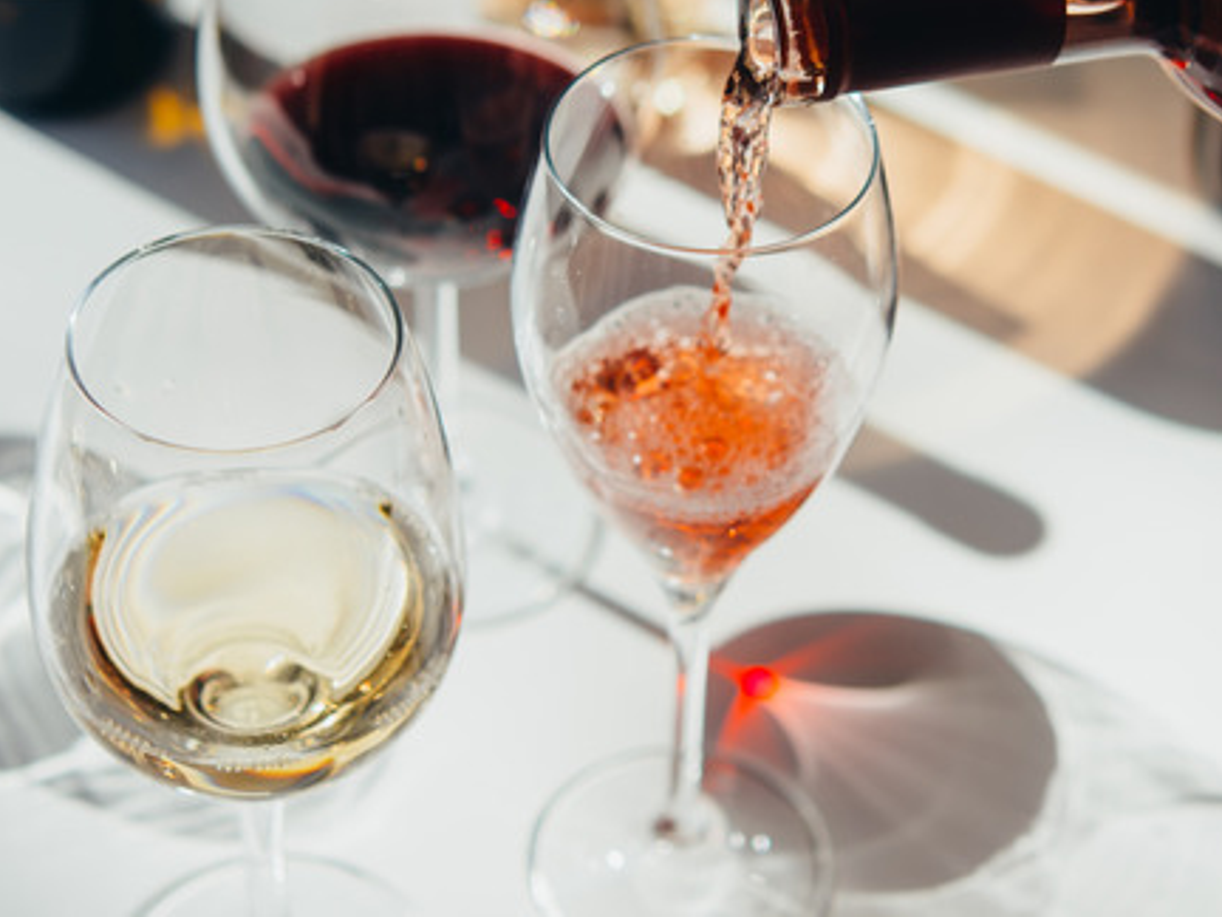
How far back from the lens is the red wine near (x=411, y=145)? Approx. 75.9 cm.
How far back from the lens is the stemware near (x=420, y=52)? Approx. 77.2 cm.
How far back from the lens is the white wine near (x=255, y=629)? Approx. 68.3 cm.
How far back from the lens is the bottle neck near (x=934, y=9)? Approx. 63.6 cm.
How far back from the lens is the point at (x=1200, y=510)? Approx. 81.8 cm.
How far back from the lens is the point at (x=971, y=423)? Approx. 83.7 cm.
